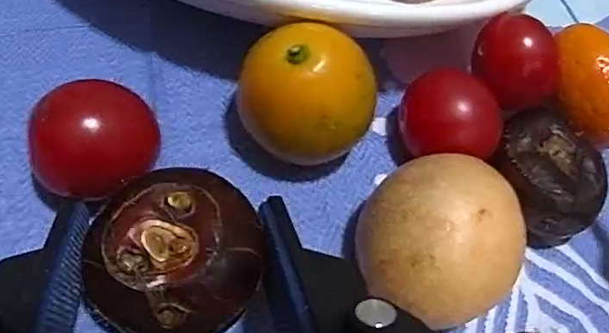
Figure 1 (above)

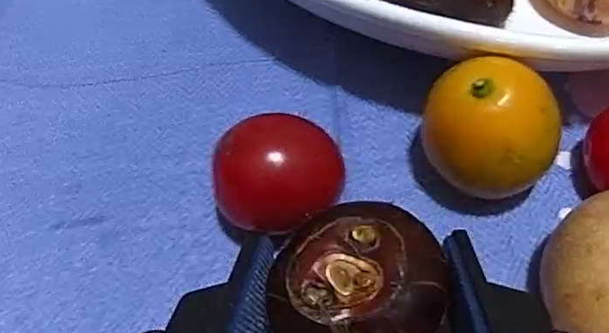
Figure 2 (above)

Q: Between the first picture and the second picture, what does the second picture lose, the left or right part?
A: right
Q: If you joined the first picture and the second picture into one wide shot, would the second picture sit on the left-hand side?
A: yes
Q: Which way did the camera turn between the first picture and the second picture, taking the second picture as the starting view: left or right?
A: right
